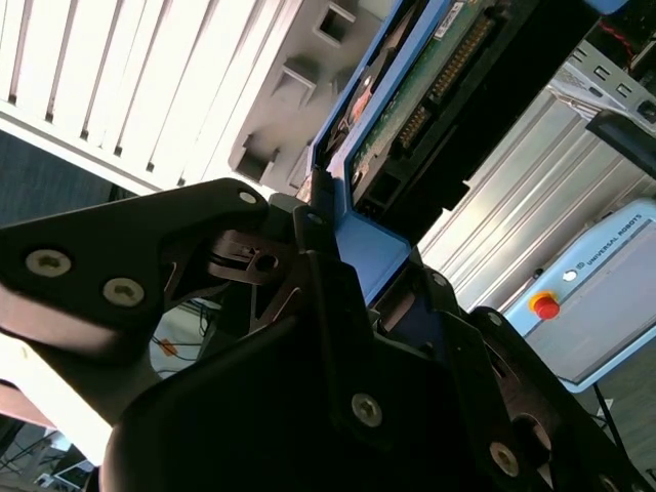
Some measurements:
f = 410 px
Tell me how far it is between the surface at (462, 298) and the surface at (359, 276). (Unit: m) Best guess: 0.491 m.
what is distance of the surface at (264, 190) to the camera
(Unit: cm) 49.6 cm.
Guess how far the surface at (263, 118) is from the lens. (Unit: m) Roughly 0.448 m from the viewpoint.
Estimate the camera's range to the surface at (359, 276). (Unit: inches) It's 5.3 in away.
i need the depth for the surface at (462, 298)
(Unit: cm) The surface at (462, 298) sits about 58.5 cm away.
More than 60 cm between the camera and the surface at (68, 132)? No
